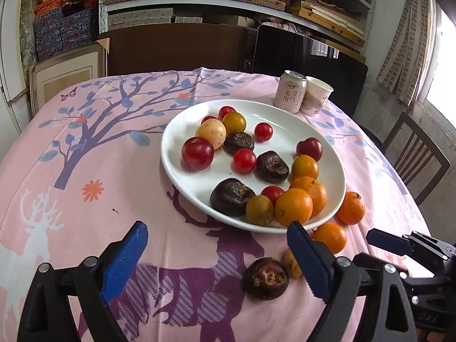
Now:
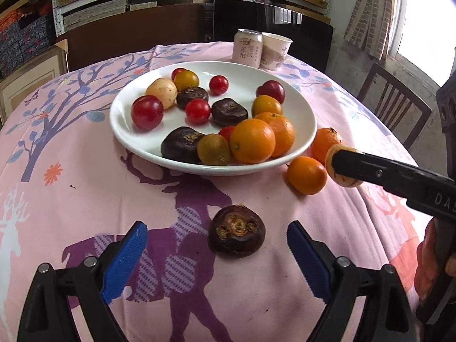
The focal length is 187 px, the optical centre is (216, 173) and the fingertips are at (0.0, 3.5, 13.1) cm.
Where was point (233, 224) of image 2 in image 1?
[266, 274]
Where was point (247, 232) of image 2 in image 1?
[276, 282]
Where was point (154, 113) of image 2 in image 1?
[206, 158]
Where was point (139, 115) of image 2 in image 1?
[191, 157]
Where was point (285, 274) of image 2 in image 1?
[296, 316]
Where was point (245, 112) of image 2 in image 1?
[287, 170]
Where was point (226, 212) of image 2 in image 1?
[262, 264]
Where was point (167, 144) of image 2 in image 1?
[217, 195]
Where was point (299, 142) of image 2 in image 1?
[329, 206]
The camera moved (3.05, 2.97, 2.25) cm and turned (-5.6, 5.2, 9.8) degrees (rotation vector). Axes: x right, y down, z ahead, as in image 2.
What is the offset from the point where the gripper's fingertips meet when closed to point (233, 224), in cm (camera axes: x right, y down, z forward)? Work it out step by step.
Match in image 1: (266, 274)
Lens distortion: too large to triangulate
Estimated depth ≈ 12.8 cm
Right of the camera = (x - centre x) · depth / focal length = (233 - 216) · 12.8 / 187 = 1.2 cm
Down from the camera = (y - centre y) · depth / focal length = (224 - 173) · 12.8 / 187 = 3.5 cm
Offset = (right, down, depth) - fingertips = (1.2, 3.5, 12.8) - (0.0, 3.5, 13.1) = (1.2, 0.0, -0.3) cm
Between the fingers? yes
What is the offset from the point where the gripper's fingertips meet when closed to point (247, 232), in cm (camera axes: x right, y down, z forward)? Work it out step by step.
Match in image 1: (276, 282)
Lens distortion: too large to triangulate
Estimated depth ≈ 12.4 cm
Right of the camera ≈ 2.2 cm
Down from the camera ≈ 4.1 cm
Offset = (right, down, depth) - fingertips = (2.2, 4.1, 12.4) - (0.0, 3.5, 13.1) = (2.2, 0.6, -0.7) cm
Between the fingers? maybe
